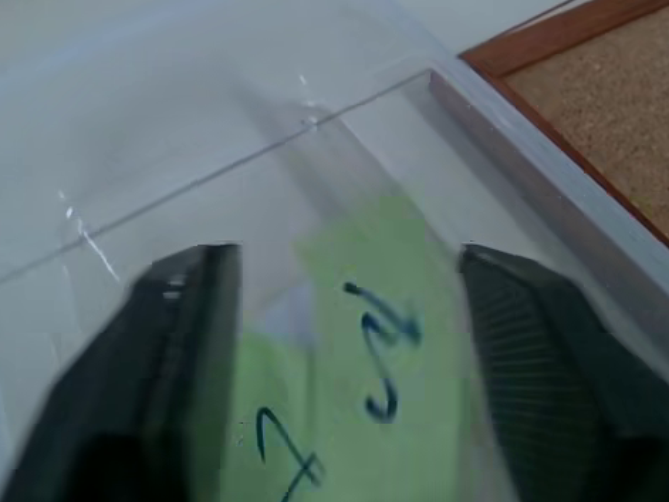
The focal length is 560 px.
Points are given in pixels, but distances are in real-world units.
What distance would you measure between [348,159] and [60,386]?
166 mm

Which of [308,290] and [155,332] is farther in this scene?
[308,290]

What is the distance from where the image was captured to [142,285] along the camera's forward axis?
0.08 metres

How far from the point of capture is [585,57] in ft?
0.76

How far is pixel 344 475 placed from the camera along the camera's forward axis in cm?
15.2

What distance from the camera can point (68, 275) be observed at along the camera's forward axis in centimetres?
19.5

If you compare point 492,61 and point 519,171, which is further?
point 492,61

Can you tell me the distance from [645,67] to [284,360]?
184 millimetres

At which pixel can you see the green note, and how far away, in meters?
(367, 361), 0.170 meters

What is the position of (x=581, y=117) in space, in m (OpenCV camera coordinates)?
(0.093, -0.051, 0.215)

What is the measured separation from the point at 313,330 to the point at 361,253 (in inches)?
1.30

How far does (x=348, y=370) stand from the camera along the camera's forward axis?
169 mm

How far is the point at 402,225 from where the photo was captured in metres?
0.20

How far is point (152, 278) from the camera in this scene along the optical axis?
0.08 meters

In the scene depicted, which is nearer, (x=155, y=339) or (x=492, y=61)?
(x=155, y=339)

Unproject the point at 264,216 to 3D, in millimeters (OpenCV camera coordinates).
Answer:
(-26, -13, 206)

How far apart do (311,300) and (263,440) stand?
0.152 ft

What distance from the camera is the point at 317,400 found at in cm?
16.4
